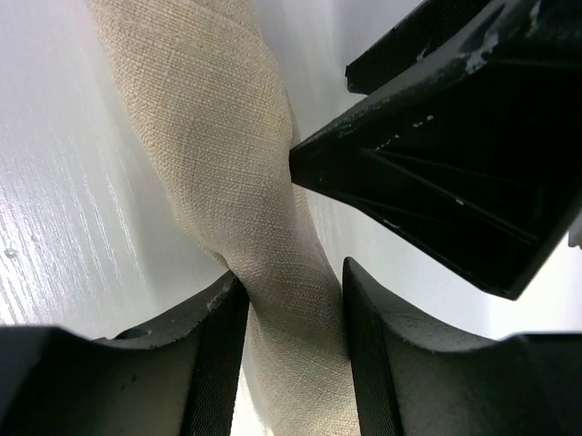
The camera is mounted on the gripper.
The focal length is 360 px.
Looking at this photo, what's the depth of the napkin roll at <228, 163>? Give it in inches.
=> 4.2
Using depth, how far is the napkin roll at <228, 163> from the surface at <399, 78>? Give it in inches.
=> 2.1
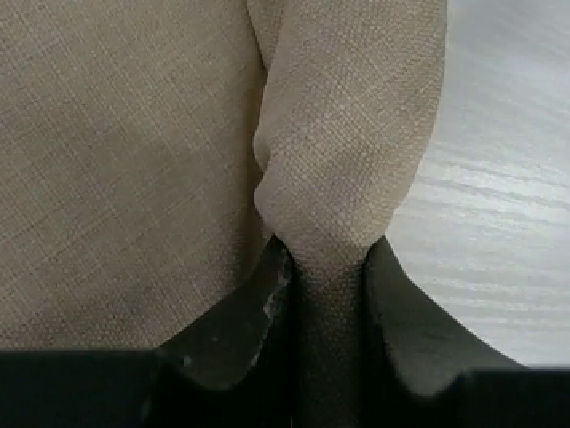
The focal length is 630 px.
Looking at this photo, what's the depth of the surface at <492, 101>? Give it in inches.
=> 7.6
Using depth, how far is the napkin at <55, 98> from the surface at <216, 142>? Give it in inches.
=> 1.4
